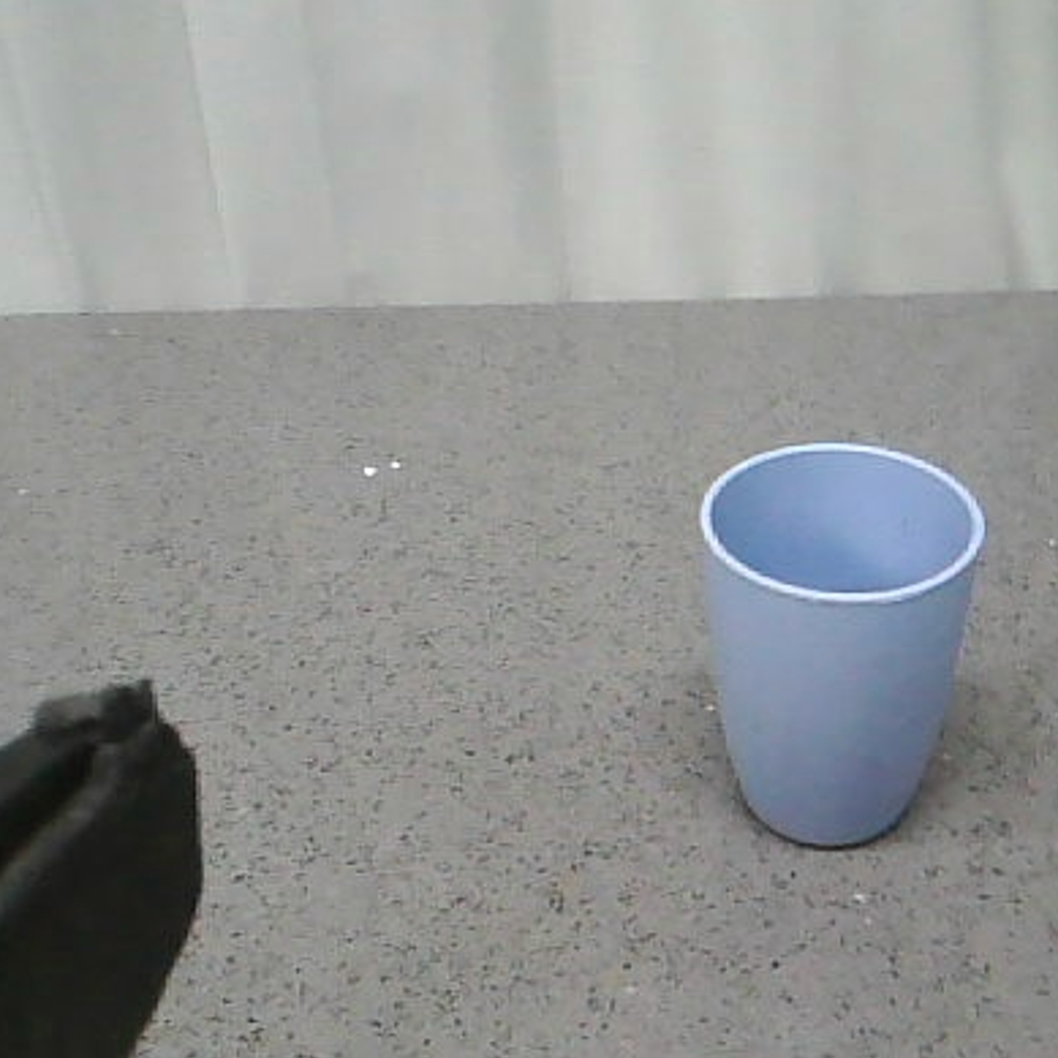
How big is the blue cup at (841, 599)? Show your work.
Real size: about 12.0 cm
Edge pixels: (841, 444), (841, 844)
Size in the image = 844 - 444 = 400 px
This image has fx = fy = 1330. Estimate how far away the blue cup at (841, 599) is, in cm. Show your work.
Depth = focal length * real size / size in the image = 1330 * 12.0 / 400 = 39.9 cm
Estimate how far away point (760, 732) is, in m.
0.38
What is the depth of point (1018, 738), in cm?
44.7
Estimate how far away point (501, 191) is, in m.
0.72
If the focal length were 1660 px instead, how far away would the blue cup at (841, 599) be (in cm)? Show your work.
Depth = focal length * real size / size in the image = 1660 * 12.0 / 400 = 49.8 cm
